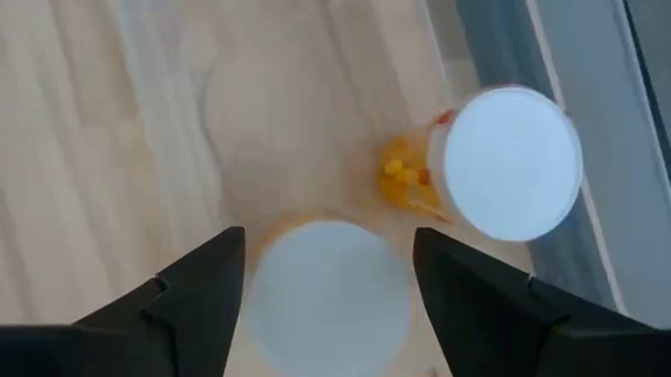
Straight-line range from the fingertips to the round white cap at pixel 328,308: 1.8 cm.
